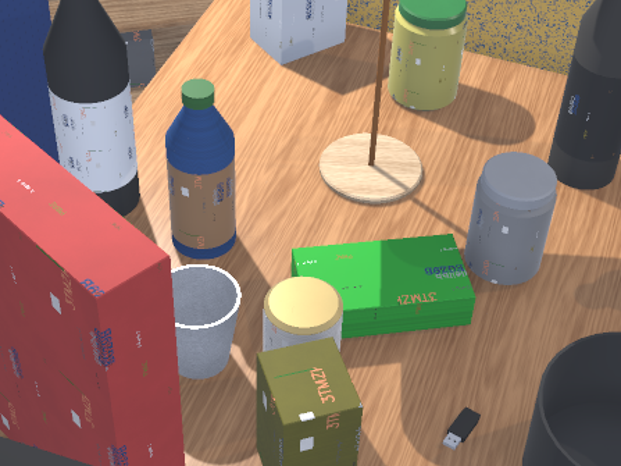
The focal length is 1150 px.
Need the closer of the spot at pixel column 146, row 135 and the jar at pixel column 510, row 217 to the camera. jar at pixel column 510, row 217
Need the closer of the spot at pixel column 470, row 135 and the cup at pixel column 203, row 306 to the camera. cup at pixel column 203, row 306
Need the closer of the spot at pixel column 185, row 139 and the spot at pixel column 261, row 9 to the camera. spot at pixel column 185, row 139
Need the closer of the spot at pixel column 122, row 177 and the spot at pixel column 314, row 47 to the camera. spot at pixel column 122, row 177
